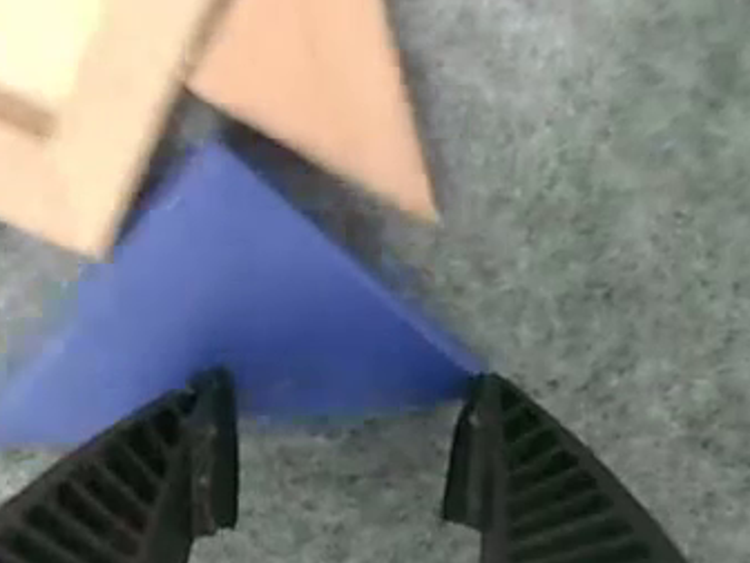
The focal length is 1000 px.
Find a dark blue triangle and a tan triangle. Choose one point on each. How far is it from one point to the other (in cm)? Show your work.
Dark blue triangle: pixel (226, 325), depth ~ 12.0 cm
Tan triangle: pixel (302, 48), depth ~ 11.5 cm
Gap in the image plane ~ 3.3 cm
Depth gap = 12.0 - 11.5 = 0.5 cm
Distance = sqrt(gap in the image plane**2 + depth gap**2) = sqrt(3.3**2 + 0.5**2) = 3.3 cm
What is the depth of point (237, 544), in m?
0.13
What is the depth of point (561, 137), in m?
0.13
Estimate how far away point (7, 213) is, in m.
0.12
